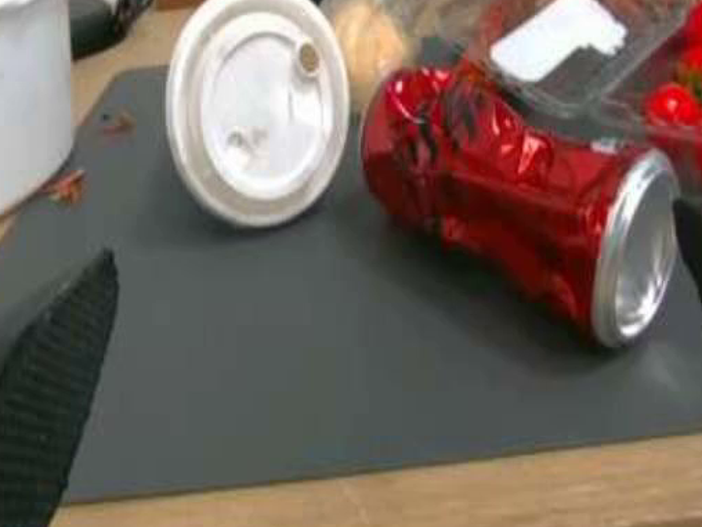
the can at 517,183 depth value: 26.6 centimetres.
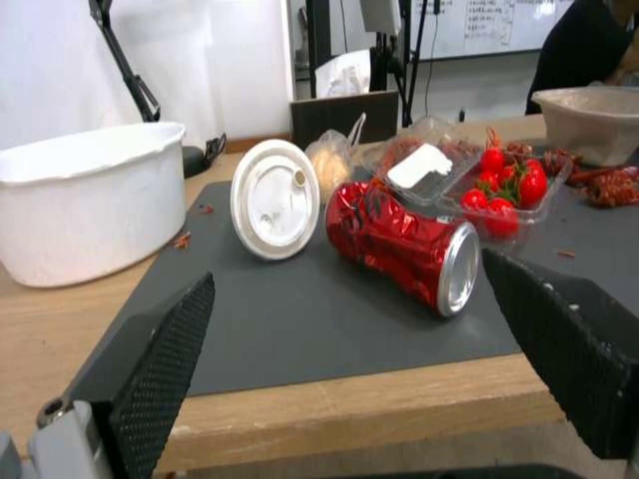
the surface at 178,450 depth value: 19.4 centimetres.
